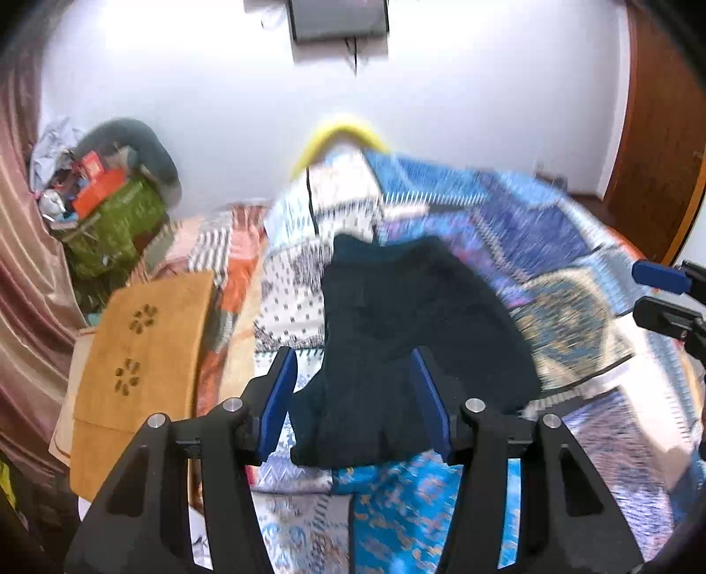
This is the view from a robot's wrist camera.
The bed located at [574, 318] sits 284 mm from the camera.
The range from the camera to the wooden board located at [146, 367] is 362 mm.
The scene depth at point [261, 319] is 391 mm.
